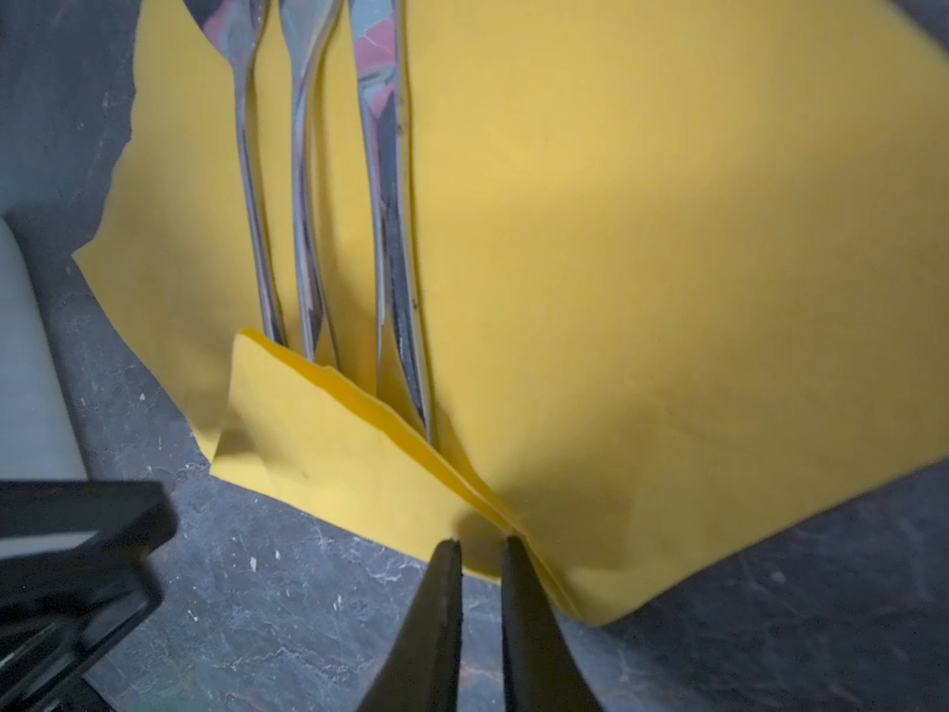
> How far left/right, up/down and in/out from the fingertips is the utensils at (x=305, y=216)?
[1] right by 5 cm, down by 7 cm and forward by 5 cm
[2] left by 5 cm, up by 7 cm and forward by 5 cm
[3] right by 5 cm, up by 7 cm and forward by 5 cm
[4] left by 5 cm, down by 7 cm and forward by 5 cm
2
